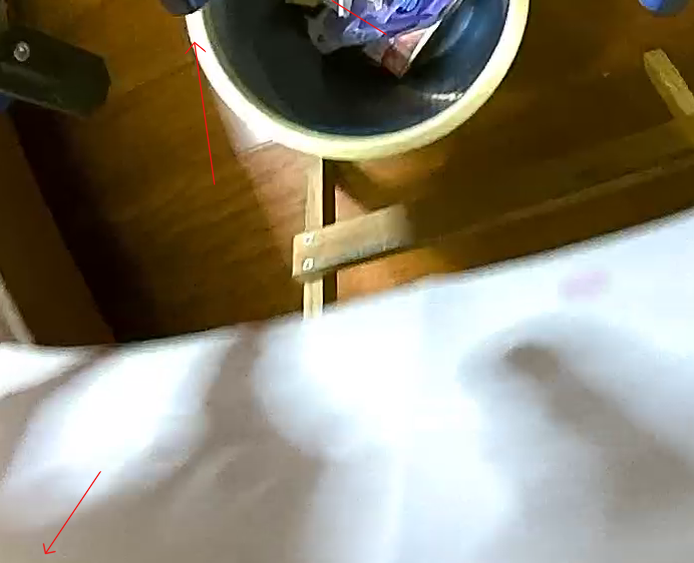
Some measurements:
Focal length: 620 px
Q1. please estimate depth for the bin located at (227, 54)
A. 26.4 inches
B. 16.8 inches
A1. B.

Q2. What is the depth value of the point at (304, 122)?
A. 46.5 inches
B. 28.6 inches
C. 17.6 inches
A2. C.

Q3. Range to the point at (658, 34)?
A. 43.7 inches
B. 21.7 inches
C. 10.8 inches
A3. B.

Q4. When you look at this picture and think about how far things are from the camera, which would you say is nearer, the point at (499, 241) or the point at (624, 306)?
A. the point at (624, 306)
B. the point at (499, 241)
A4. A.

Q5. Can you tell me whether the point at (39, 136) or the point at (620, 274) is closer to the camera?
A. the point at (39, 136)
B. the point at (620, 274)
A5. B.

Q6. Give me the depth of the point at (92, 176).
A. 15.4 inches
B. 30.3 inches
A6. B.

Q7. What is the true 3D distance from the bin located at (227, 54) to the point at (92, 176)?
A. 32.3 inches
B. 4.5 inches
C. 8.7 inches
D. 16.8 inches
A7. D.

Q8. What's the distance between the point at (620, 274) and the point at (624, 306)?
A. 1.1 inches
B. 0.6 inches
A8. B.

